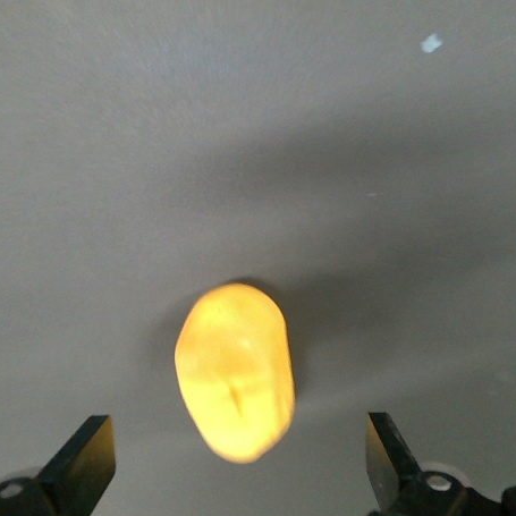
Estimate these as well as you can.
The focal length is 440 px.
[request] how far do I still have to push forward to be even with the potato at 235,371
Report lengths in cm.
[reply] 4.5
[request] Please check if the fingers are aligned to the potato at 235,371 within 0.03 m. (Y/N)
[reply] Y
